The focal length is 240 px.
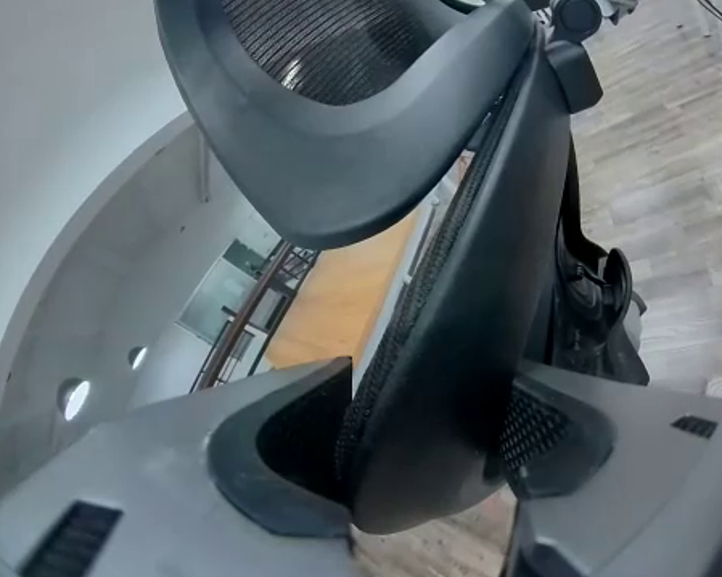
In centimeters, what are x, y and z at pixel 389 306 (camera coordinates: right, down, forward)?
(8.7, 5.5, 74.4)

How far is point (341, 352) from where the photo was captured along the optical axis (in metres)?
0.726

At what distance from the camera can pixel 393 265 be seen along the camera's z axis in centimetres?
78.3

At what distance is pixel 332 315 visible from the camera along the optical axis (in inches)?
37.01

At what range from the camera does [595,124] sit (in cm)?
97.7

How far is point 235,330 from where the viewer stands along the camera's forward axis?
1.456 meters

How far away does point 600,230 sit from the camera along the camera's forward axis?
0.822m

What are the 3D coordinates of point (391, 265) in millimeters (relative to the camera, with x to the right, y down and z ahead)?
(98, -72, 781)

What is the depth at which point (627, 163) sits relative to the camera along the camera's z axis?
732mm

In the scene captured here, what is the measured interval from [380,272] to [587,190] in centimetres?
131.8

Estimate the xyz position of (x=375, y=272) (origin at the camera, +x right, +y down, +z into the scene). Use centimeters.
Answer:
(4.9, -5.5, 84.7)

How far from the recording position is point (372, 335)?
2.284ft

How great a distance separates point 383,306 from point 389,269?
124 millimetres

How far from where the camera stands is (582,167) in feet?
3.304
